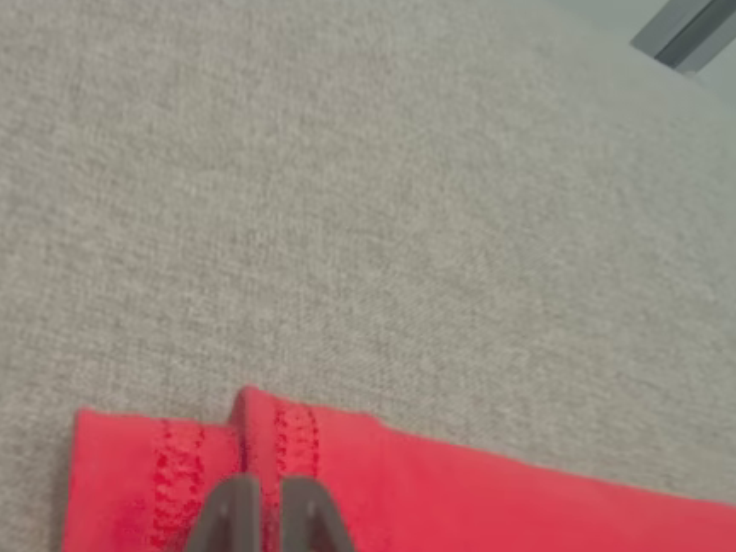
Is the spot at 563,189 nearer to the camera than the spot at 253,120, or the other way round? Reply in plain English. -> It's the spot at 253,120.
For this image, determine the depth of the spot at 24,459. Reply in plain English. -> 11.7 centimetres.
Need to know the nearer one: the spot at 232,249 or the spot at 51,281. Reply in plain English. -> Looks like the spot at 51,281.
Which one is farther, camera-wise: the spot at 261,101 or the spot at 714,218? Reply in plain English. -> The spot at 714,218 is the farther one.
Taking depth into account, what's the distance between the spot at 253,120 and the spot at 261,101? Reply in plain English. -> They're about 0.8 centimetres apart.
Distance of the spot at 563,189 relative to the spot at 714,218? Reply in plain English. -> Roughly 6.9 centimetres.
